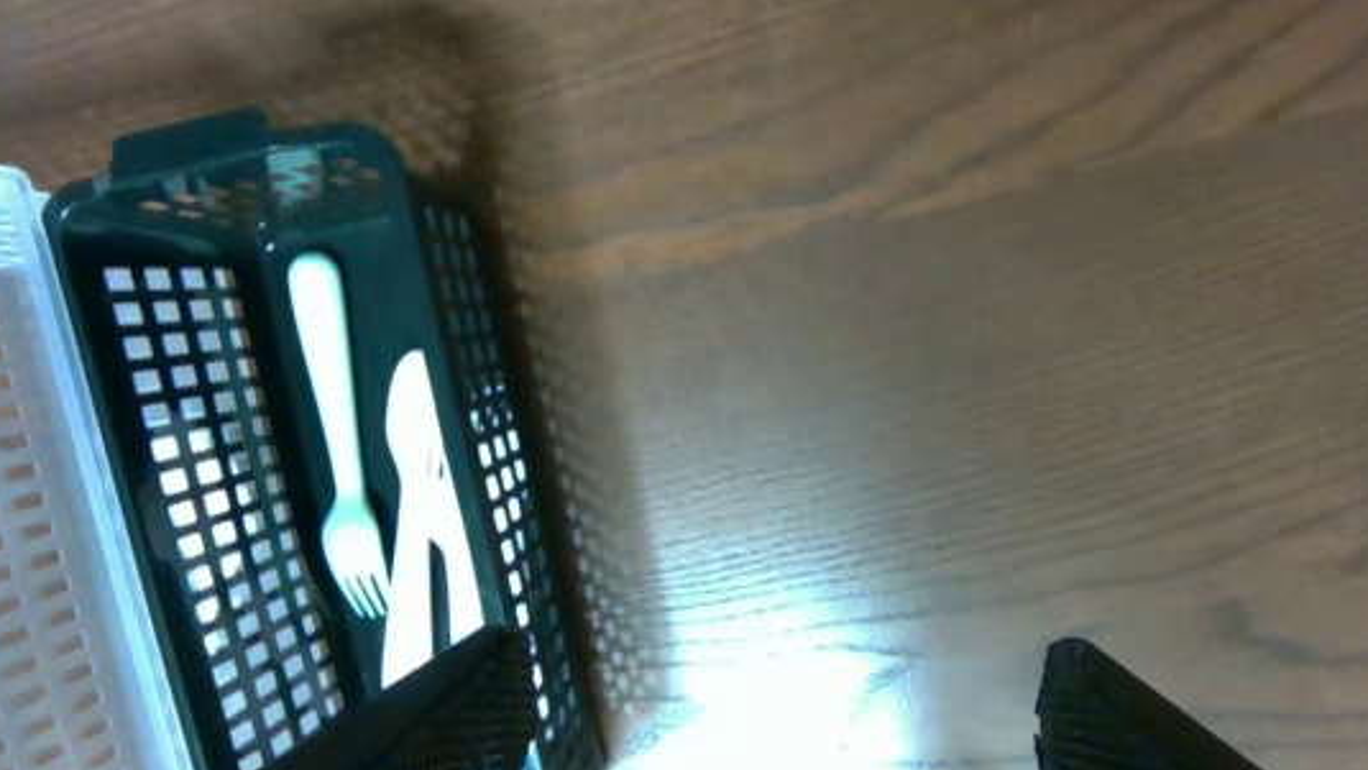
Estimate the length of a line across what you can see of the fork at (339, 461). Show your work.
Physical size ≈ 15.7 cm
Edges: (307, 253), (363, 617)
Apparent size = √((363 − 307)² + (617 − 253)²) = 368 px
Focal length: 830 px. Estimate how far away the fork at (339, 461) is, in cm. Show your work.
Distance from the camera = focal length × physical size ÷ apparent size = 830 × 15.7 ÷ 368 = 35.4 cm
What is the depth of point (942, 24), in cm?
31.7
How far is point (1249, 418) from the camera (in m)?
0.32
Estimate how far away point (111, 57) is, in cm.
35.1
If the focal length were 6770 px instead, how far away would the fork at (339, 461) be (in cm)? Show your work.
Distance from the camera = focal length × physical size ÷ apparent size = 6770 × 15.7 ÷ 368 = 288.8 cm
